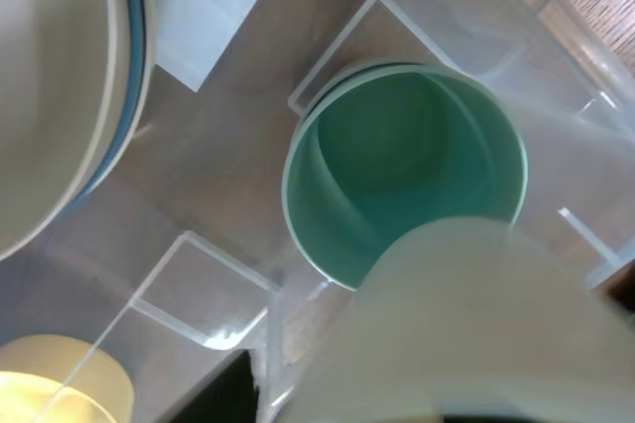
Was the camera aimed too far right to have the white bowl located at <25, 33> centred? Yes
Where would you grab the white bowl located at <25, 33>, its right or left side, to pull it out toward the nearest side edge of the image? Left
